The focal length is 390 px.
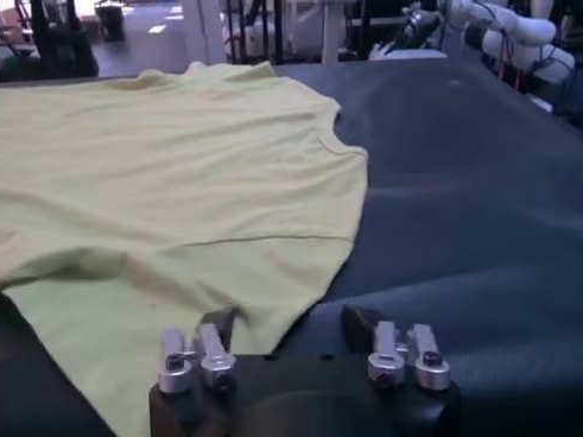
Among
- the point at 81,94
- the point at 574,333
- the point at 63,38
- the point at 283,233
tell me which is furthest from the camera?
the point at 63,38

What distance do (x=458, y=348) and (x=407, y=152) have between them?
21.3 cm

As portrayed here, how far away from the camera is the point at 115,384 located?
0.617 ft

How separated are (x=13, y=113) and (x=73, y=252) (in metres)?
0.326

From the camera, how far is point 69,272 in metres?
0.250

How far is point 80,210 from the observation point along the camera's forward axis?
0.974 ft

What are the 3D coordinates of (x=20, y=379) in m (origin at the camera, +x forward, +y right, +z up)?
(0.193, -0.141, -0.084)

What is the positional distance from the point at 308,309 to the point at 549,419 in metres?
0.125

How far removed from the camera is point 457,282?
0.243m

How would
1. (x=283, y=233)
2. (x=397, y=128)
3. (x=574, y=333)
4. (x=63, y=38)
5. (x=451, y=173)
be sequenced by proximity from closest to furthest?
(x=574, y=333), (x=283, y=233), (x=451, y=173), (x=397, y=128), (x=63, y=38)

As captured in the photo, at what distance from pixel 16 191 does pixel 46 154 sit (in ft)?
0.246

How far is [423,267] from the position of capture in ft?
0.831

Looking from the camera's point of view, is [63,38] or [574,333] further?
[63,38]

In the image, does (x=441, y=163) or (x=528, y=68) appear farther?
(x=528, y=68)

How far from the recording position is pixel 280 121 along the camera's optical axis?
1.379ft

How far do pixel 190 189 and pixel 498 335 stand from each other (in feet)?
0.785

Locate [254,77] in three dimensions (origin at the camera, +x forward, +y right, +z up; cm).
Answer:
(54.5, -5.2, 19.6)

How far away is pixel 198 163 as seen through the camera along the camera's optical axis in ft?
1.164

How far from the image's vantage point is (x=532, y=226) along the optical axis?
285 millimetres

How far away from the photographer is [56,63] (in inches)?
69.38

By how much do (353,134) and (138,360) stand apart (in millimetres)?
296

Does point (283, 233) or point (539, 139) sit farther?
point (539, 139)

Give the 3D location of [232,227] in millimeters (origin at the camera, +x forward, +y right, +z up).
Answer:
(282, -43, -7)
